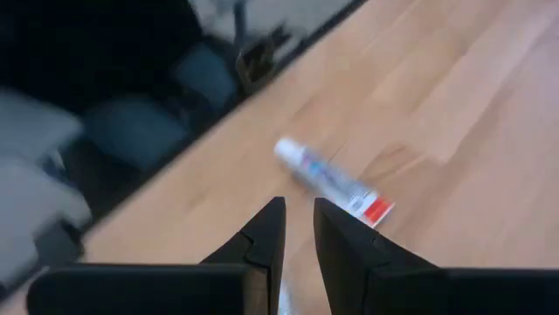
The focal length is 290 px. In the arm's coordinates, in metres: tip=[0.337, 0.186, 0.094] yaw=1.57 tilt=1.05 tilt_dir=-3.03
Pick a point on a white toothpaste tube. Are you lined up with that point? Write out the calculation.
White toothpaste tube: pixel (344, 191)
Spot straight below the gripper: (324, 282)
Gap right in the picture ≈ 0.022 m
Gap up in the picture ≈ 0.059 m
Picture right, in the arm's axes = (cos(yaw), sin(yaw)) = (cos(1.57), sin(1.57)) = (0.001, 1.000)
Picture up, in the arm's axes = (-sin(yaw), cos(yaw)) = (-1.000, 0.001)
Move = gap right × picture right + gap up × picture up = 0.022 × (0.001, 1.000) + 0.059 × (-1.000, 0.001) = (-0.059, 0.022) m
Goal = tip + move = (0.337, 0.186) + (-0.059, 0.022) = (0.278, 0.208) m
Length of the move = √((-0.059)² + 0.022²) = 0.063 m
Lined up (within 0.02 m)? 0.063 ≥ 0.02, so no
